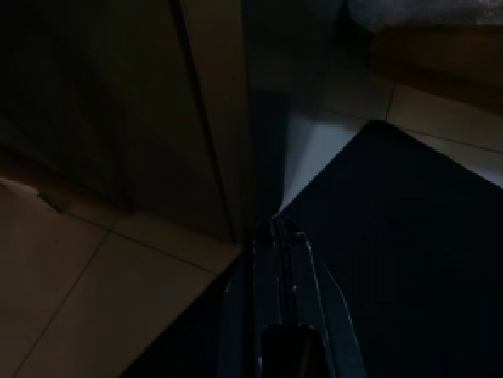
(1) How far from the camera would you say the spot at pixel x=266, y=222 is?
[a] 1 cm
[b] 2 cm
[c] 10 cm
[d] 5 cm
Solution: [c] 10 cm
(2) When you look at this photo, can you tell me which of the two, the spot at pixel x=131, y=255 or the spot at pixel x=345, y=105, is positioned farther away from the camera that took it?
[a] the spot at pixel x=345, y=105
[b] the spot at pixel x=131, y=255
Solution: [a] the spot at pixel x=345, y=105
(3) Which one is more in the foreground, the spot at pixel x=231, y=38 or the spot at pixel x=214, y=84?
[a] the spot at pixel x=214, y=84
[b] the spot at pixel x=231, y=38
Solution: [b] the spot at pixel x=231, y=38
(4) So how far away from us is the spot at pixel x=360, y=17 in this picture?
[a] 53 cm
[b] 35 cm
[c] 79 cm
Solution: [c] 79 cm
